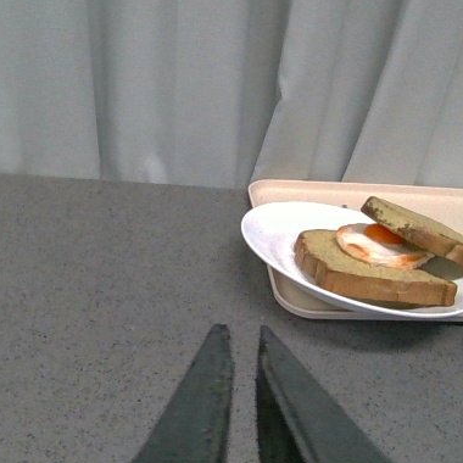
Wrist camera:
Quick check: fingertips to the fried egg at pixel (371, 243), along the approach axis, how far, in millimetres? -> That'd be 324 millimetres.
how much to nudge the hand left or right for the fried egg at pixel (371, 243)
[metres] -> It comes to 0.162 metres right.
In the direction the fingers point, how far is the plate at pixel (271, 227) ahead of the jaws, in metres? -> Around 0.393 metres forward.
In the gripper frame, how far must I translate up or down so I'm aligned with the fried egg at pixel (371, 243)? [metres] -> Move the gripper 0.156 metres down.
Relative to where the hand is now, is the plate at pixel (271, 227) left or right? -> It's right for the plate at pixel (271, 227).
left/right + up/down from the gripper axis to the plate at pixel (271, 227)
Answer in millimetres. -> Move the gripper 79 millimetres right and 175 millimetres down.
